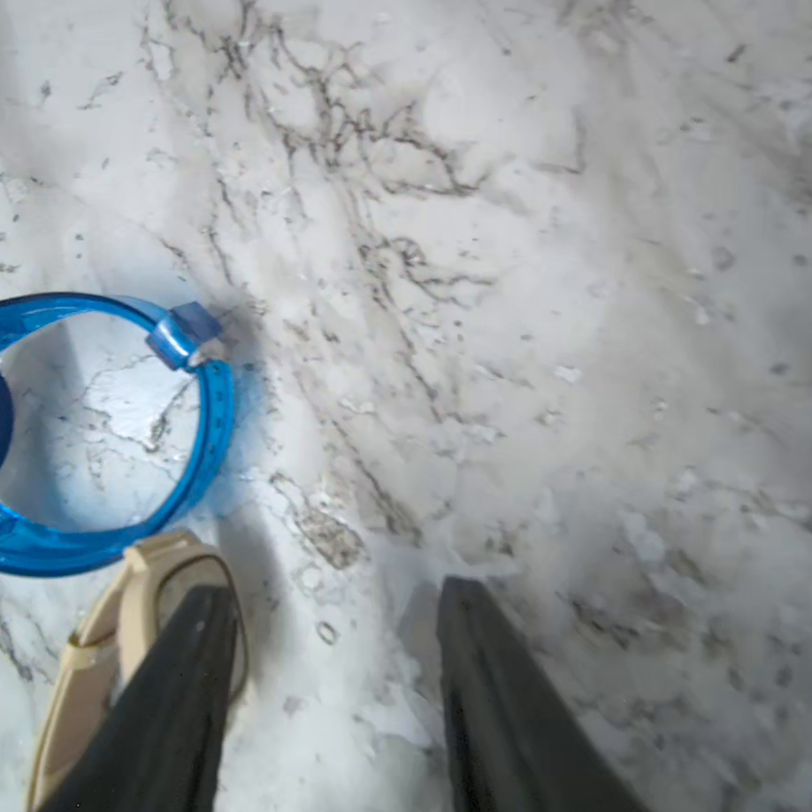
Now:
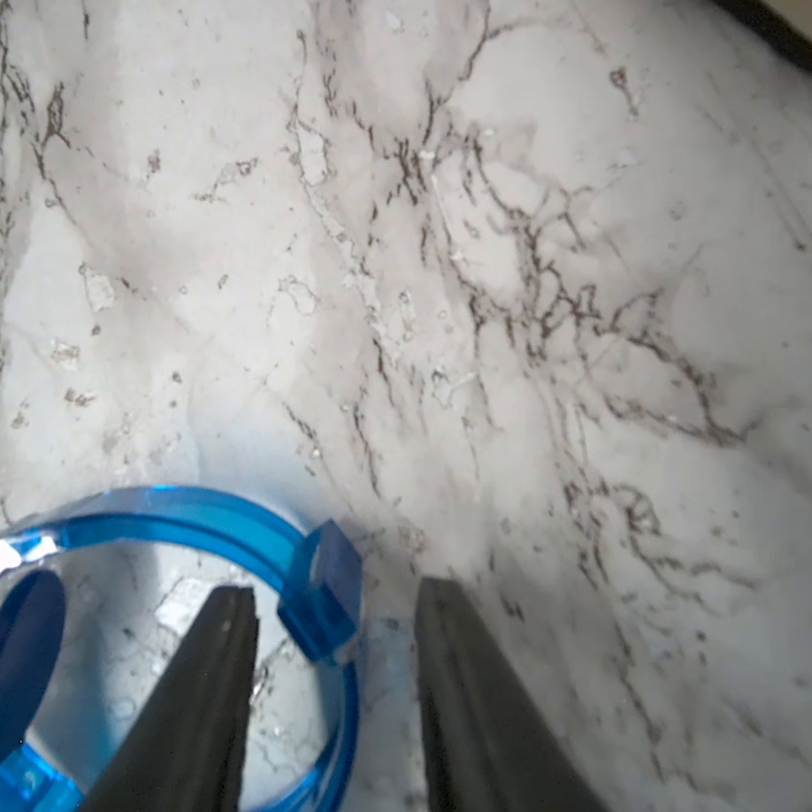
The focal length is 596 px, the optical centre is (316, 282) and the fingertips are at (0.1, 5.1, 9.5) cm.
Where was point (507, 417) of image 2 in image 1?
[316, 211]
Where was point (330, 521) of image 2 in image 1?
[195, 302]
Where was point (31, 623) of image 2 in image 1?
out of view
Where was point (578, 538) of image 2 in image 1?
[371, 279]
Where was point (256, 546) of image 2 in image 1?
[135, 307]
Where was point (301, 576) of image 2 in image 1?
[165, 316]
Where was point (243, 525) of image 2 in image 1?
[127, 302]
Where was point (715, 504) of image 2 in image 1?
[461, 236]
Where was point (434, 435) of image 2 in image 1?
[267, 234]
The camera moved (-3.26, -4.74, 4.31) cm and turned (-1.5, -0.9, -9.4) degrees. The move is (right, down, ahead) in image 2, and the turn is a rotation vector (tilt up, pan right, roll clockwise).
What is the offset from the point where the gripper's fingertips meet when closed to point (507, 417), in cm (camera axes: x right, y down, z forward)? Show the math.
Match in image 1: (316, 211)
Lens distortion: small
Without the rotation = (316, 211) rotated by (1.5, 0.9, 9.4) degrees = (338, 197)
Disparity in y = 197 - 417 = -220 px
Pixels from centre = 197 - 282 = -85 px
Depth = (focal length * move down - pixels from centre * move ahead) / disparity = (596 * (-4.74) - (-85) * 4.31) / (-220) = (-2825.04 - (-366.35)) / (-220) = -2458.69 / (-220) = 11.2 cm
Right of the camera = (x - centre x) * depth / focal length = (507 - 316) * 11.2 / 596 = 3.6 cm
Down from the camera = (y - centre y) * depth / focal length = (417 - 282) * 11.2 / 596 = 2.5 cm
Offset = (right, down, depth) - fingertips = (3.6, 2.5, 11.2) - (0.1, 5.1, 9.5) = (3.5, -2.6, 1.7) cm
Between the fingers? no
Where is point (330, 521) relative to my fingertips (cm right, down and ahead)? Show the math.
Match in image 1: (195, 302)
Lens distortion: small
Without the rotation = (195, 302) rotated by (1.5, 0.9, 9.4) degrees = (204, 267)
Disparity in y = 267 - 521 = -254 px
Pixels from centre = 267 - 282 = -15 px
Depth = (focal length * move down - pixels from centre * move ahead) / disparity = (596 * (-4.74) - (-15) * 4.31) / (-254) = (-2825.04 - (-64.65)) / (-254) = -2760.39 / (-254) = 10.9 cm
Right of the camera: about 0.3 cm
Down from the camera: about 4.1 cm
Offset = (right, down, depth) - fingertips = (0.3, 4.1, 10.9) - (0.1, 5.1, 9.5) = (0.2, -1.0, 1.4) cm
Between the fingers? no
